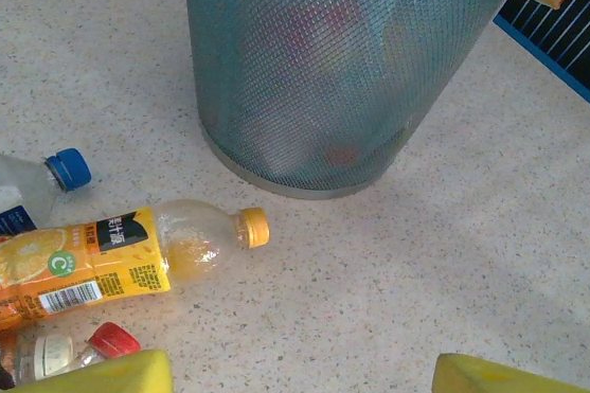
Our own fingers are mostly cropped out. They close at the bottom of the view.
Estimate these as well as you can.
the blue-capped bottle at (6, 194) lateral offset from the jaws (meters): left by 0.203
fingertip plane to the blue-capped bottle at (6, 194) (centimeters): 18.7
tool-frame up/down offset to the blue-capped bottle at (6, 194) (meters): down by 0.037
